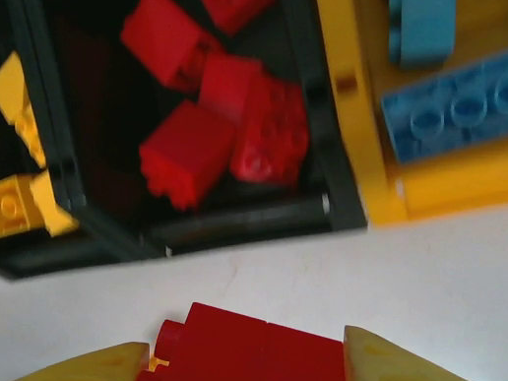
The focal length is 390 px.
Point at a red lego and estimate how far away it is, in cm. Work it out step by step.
Pixel: (163, 37)
Edges: (134, 11), (201, 73)
Size in pixels = √((201 - 134)² + (73 - 11)²) = 91 px
Actual size ≈ 4.5 cm
Distance = focal length × actual size / size in pixels = 390 × 4.5 / 91 = 19.3 cm
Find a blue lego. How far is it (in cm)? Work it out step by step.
Pixel: (487, 100)
Edges: (462, 69), (488, 140)
Size in pixels = √((488 - 462)² + (140 - 69)²) = 76 px
Actual size ≈ 3.1 cm
Distance = focal length × actual size / size in pixels = 390 × 3.1 / 76 = 15.9 cm
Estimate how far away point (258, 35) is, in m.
0.208
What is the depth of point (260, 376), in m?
0.083
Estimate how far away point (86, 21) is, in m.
0.190
